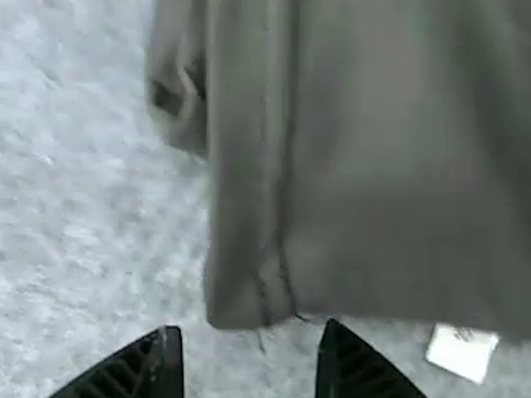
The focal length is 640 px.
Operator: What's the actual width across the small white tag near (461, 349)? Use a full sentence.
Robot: For the small white tag near (461, 349), the width is 1.7 centimetres.
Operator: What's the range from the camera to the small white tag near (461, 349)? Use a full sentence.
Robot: Relative to the camera, the small white tag near (461, 349) sits at a depth of 16.6 centimetres.
